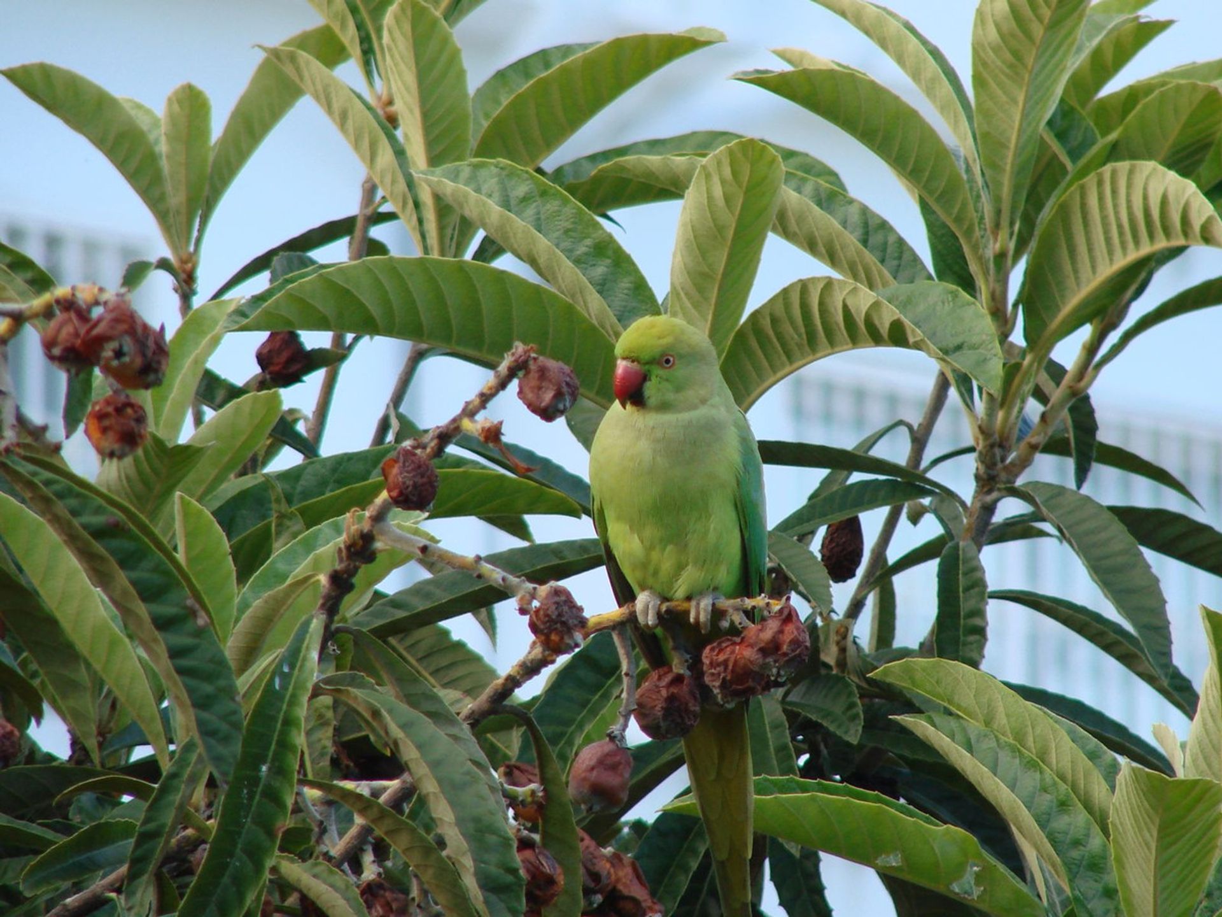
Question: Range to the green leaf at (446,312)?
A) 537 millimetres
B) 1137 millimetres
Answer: B

